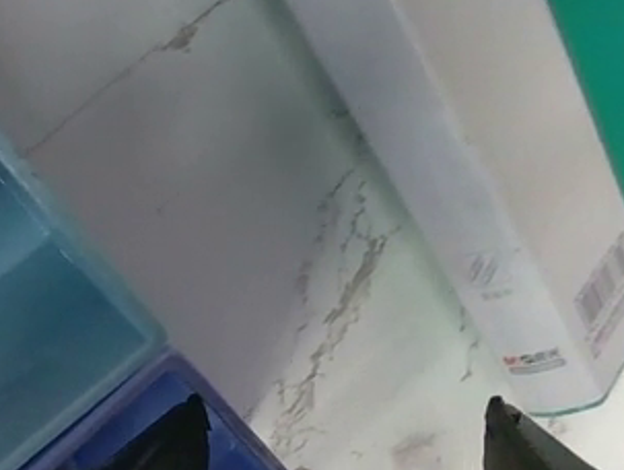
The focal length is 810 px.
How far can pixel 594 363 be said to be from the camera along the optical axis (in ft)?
0.651

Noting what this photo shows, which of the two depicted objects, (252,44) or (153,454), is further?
(252,44)

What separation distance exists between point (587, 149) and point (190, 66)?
93 mm

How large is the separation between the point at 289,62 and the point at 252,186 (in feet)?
0.099

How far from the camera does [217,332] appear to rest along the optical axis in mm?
200

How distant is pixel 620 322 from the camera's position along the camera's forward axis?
0.669 feet

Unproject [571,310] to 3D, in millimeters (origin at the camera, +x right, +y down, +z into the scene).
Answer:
(63, 18, 191)

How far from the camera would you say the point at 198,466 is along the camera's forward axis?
13.5 cm

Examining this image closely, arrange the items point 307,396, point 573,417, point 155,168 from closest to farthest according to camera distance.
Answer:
1. point 155,168
2. point 307,396
3. point 573,417

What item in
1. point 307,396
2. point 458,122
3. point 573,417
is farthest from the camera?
point 573,417

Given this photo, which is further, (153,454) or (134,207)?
(134,207)

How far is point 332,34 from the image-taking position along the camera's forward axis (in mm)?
161

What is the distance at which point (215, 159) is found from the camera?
0.627 ft

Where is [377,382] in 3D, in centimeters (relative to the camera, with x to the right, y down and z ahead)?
(1.9, 4.2, 22.5)

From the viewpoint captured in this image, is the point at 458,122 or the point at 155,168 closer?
the point at 458,122

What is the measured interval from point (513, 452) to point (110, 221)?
106 millimetres

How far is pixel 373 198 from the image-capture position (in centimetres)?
21.2

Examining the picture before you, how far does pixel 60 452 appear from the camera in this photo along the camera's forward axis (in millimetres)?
141

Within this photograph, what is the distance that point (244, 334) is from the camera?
0.666 ft

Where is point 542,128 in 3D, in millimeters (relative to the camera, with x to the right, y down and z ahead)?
(51, -23, 178)

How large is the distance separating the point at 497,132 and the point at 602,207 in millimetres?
42

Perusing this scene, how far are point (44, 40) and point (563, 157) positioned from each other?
0.375 feet

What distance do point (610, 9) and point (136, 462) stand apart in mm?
144
